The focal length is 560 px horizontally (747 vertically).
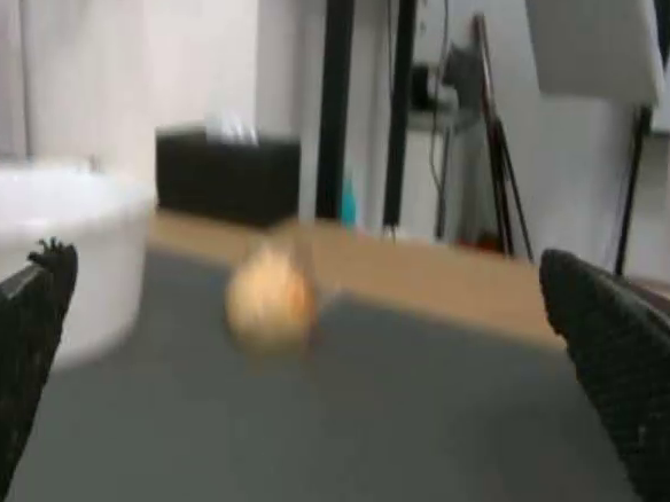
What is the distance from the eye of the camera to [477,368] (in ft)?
1.689

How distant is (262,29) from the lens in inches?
37.07

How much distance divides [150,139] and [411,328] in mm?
650

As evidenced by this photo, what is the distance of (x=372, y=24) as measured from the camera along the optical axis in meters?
1.463

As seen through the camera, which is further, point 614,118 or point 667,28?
point 614,118

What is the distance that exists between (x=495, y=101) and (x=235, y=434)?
9.451 feet

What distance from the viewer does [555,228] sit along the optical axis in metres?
3.060

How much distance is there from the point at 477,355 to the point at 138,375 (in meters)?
0.307

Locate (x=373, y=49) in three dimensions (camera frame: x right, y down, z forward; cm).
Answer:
(9.7, -39.7, 150.3)

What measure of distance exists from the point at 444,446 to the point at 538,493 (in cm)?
6.3

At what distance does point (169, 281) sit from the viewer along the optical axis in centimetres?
62.8

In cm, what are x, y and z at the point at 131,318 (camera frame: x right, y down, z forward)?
(-18.6, 4.6, 49.5)

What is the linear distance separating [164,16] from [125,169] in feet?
0.763

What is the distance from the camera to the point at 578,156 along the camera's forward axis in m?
2.951

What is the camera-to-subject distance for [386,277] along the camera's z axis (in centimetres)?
70.7

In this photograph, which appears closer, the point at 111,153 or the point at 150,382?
the point at 150,382

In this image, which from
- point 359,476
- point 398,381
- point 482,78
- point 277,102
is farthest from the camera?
point 482,78

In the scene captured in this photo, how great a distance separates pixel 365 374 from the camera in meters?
0.485

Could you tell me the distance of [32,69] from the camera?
109.6 cm

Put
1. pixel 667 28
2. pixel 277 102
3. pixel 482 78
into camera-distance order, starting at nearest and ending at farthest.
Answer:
pixel 277 102, pixel 667 28, pixel 482 78

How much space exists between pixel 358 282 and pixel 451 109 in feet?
5.998

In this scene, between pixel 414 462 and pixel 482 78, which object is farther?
pixel 482 78

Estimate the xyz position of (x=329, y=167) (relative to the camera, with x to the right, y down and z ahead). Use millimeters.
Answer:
(-12, -118, 1067)
